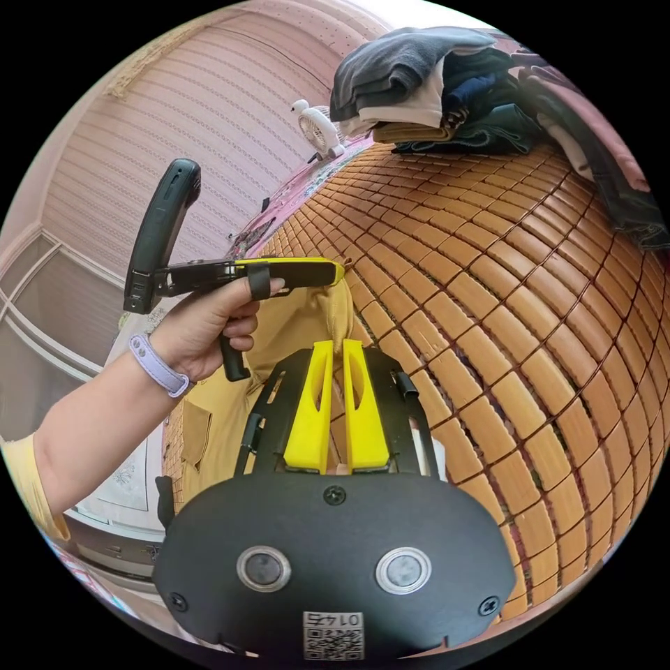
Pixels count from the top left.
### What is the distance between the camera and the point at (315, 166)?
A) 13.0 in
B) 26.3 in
B) 26.3 in

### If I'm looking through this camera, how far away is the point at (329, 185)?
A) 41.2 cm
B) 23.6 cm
A) 41.2 cm

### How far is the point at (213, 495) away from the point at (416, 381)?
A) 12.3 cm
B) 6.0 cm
A) 12.3 cm

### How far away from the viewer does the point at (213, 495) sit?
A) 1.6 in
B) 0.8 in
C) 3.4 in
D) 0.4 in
A) 1.6 in

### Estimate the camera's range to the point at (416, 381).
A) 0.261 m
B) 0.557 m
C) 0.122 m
C) 0.122 m

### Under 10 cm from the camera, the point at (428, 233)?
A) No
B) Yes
A) No

